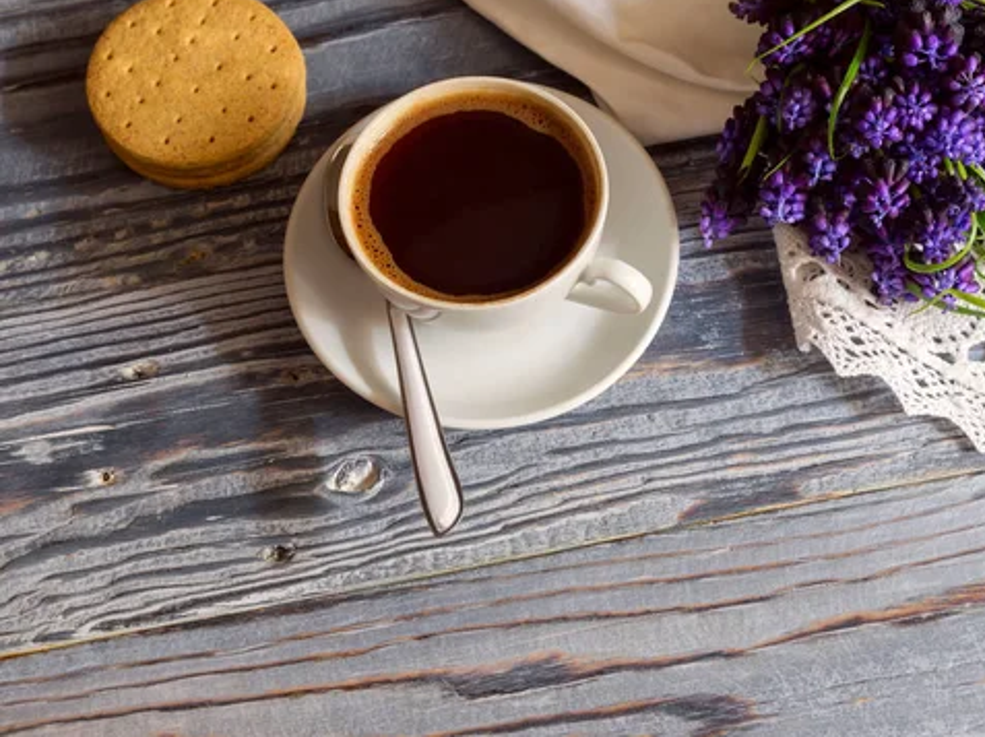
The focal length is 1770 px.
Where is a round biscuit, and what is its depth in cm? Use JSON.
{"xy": [195, 79], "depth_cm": 64.0}
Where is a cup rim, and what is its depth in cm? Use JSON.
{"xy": [463, 87], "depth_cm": 60.6}
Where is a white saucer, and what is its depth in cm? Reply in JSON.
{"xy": [492, 356], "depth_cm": 61.1}
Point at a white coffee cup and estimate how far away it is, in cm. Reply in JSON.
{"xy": [513, 306], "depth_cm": 58.3}
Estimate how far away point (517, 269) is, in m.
0.597
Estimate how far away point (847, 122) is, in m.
0.568
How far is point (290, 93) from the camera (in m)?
0.642
